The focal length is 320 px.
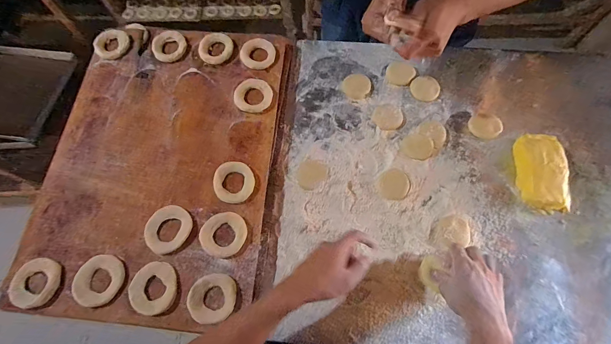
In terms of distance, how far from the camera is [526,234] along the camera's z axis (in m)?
0.582

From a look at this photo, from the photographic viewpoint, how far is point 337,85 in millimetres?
714

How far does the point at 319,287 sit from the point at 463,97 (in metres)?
0.515

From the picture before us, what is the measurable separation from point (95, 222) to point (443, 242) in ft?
2.065

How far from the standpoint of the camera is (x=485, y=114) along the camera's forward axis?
66.9 centimetres

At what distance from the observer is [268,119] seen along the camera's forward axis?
2.108ft

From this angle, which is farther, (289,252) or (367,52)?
(367,52)

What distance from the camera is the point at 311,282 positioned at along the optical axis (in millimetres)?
442

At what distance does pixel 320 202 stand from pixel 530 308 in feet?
1.299

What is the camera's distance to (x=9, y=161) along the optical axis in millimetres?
1527

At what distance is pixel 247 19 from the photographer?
5.773ft

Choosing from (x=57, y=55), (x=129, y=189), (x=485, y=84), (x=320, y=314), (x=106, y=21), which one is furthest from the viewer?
(x=106, y=21)

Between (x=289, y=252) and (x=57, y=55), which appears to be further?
(x=57, y=55)

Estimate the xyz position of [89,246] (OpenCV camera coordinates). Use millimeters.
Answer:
(-381, 132, 565)

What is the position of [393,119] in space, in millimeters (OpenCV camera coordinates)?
(185, -112, 678)

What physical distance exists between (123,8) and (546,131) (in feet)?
6.297

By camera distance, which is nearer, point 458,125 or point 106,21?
point 458,125

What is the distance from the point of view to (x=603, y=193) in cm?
59.3

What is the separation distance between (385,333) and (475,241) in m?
0.231

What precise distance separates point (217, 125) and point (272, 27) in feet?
4.445

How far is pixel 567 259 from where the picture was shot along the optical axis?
0.562 meters

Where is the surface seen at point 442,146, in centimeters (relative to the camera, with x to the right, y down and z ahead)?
(27.7, -5.1, 65.0)

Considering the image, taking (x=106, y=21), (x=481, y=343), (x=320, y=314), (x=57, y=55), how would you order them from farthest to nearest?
(x=106, y=21), (x=57, y=55), (x=320, y=314), (x=481, y=343)
